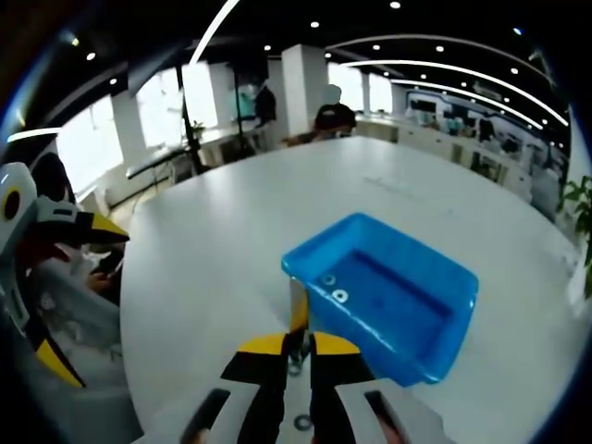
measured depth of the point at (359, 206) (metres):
0.350
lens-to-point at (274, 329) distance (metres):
0.175
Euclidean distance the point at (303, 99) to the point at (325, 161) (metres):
3.378
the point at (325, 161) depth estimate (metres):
0.591
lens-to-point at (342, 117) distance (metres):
1.889
